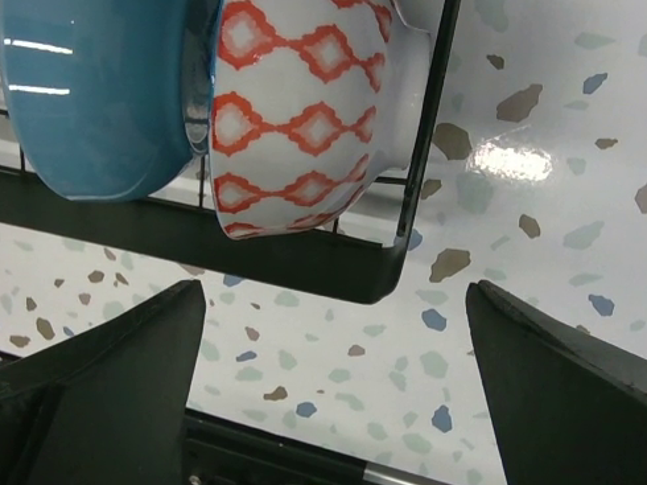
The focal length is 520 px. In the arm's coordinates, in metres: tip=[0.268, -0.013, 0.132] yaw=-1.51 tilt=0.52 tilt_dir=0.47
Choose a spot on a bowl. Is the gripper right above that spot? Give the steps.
Bowl: at (320, 75)
Where the gripper would land: (390, 173)
Gap right in the picture ~ -0.006 m
Gap up in the picture ~ 0.059 m
Picture right, in the arm's axes = (cos(yaw), sin(yaw)) = (cos(-1.51), sin(-1.51)) = (0.061, -0.998)
Picture up, in the arm's axes = (-sin(yaw), cos(yaw)) = (0.998, 0.061)
Move = gap right * picture right + gap up * picture up = -0.006 * (0.061, -0.998) + 0.059 * (0.998, 0.061) = (0.059, 0.010) m
Goal = tip + move = (0.268, -0.013) + (0.059, 0.010) = (0.327, -0.003) m
Distance to move = sqrt(0.059**2 + 0.010**2) = 0.060 m
Lined up (within 0.02 m)? 0.060 >= 0.02, so no
